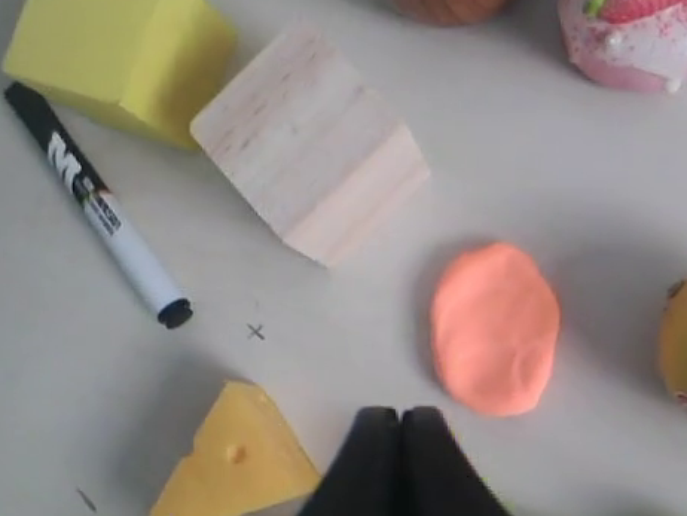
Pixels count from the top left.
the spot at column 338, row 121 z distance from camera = 26.6 centimeters.
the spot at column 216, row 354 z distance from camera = 33.3 centimeters.
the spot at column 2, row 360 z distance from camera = 36.7 centimeters.
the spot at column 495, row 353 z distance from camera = 28.6 centimeters.
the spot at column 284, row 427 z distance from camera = 31.0 centimeters.
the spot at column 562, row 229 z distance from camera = 29.4 centimeters.
